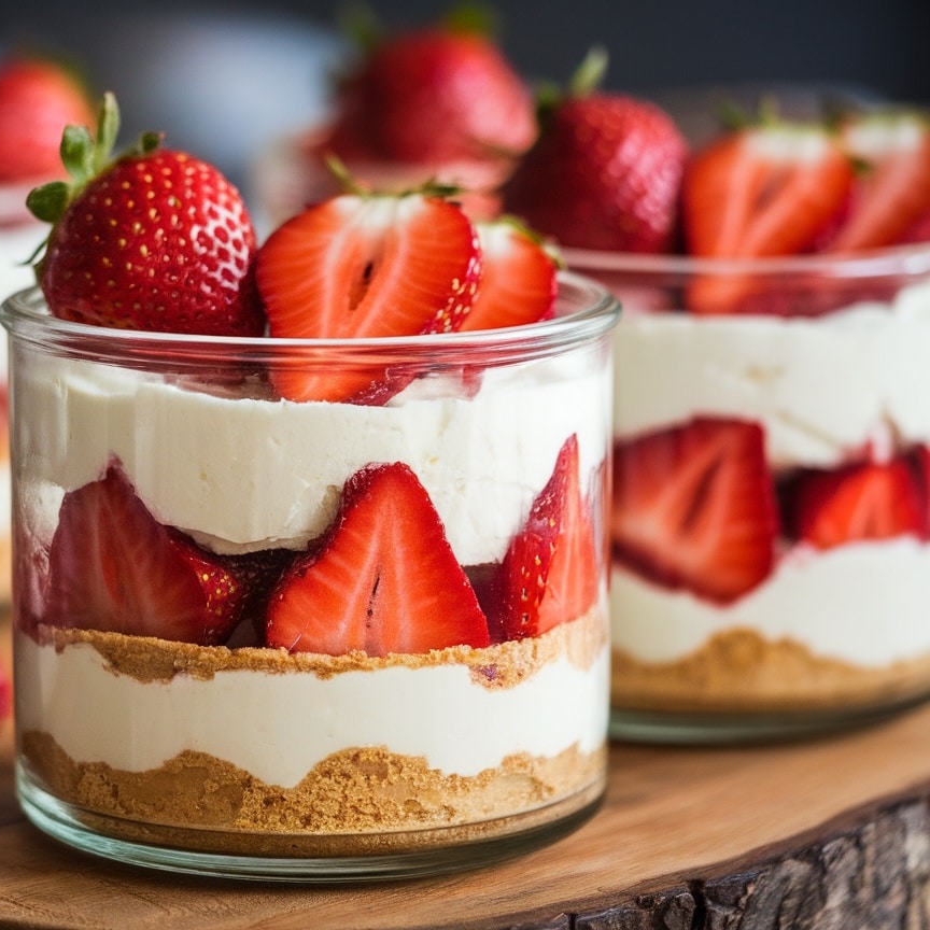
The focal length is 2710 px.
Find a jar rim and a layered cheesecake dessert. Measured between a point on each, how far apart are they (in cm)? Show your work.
Jar rim: at (516, 341), depth ≈ 36.8 cm
Layered cheesecake dessert: at (309, 535), depth ≈ 35.9 cm
Difference in the image plane ≈ 3.8 cm
Depth difference = 36.8 − 35.9 = 0.9 cm
Total distance = √(difference in the image plane² + depth difference²) = √(3.8² + 0.9²) = 3.9 cm
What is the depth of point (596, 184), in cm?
43.2
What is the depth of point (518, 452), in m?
0.37
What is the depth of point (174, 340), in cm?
36.1
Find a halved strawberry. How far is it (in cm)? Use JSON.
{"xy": [378, 577], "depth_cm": 35.8}
